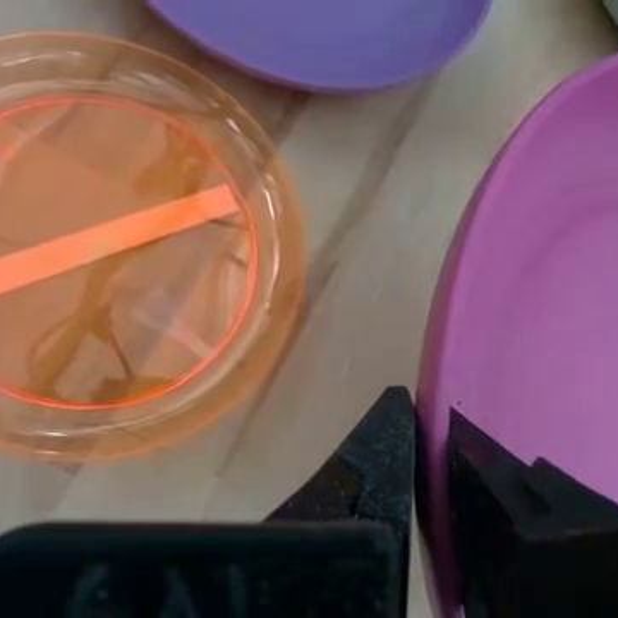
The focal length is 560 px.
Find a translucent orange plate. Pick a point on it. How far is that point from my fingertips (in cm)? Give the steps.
Where the fingertips would meet: at (415, 406), depth: about 10.9 cm
Translucent orange plate: at (59, 241), depth: about 20.5 cm
Ahead = object depth - fingertip depth = 20.5 - 10.9 = 9.6 cm
Right of the fingertips: about -12.2 cm
Down from the fingertips: about -4.5 cm
Distance = sqrt(ahead^2 + right^2 + down^2) = sqrt(9.6^2 + (-12.2)^2 + (-4.5)^2) = 16.2 cm
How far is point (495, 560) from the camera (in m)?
0.065
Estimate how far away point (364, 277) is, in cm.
24.9
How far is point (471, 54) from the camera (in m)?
0.290
